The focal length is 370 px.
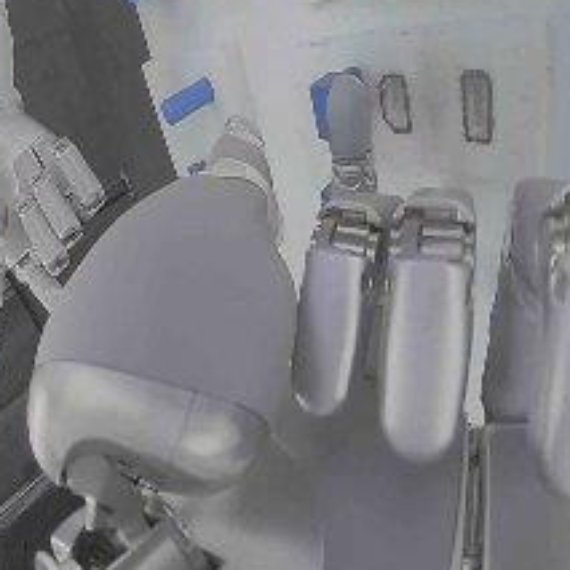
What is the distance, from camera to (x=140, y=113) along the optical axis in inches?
16.47

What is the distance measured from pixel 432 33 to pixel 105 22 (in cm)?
43.4

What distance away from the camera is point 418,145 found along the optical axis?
5.80 inches

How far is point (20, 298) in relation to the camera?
0.90 m

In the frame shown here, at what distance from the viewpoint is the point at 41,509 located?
2.890ft

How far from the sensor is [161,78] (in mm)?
289

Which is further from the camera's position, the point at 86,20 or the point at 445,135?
the point at 86,20

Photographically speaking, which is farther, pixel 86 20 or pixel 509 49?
pixel 86 20

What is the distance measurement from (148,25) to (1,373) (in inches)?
41.30

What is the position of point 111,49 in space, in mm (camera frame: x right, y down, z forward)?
(-235, -241, 405)

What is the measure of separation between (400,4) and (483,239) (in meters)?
0.09

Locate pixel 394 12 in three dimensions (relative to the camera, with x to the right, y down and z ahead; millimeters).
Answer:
(46, -86, 126)

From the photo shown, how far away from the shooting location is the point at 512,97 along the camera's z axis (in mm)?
106

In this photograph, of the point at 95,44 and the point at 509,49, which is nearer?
the point at 509,49

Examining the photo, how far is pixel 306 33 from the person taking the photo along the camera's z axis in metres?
0.17

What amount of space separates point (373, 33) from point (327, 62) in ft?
0.10

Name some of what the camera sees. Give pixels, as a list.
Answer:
- small blue peg (319, 105)

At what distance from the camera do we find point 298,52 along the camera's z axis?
0.549ft
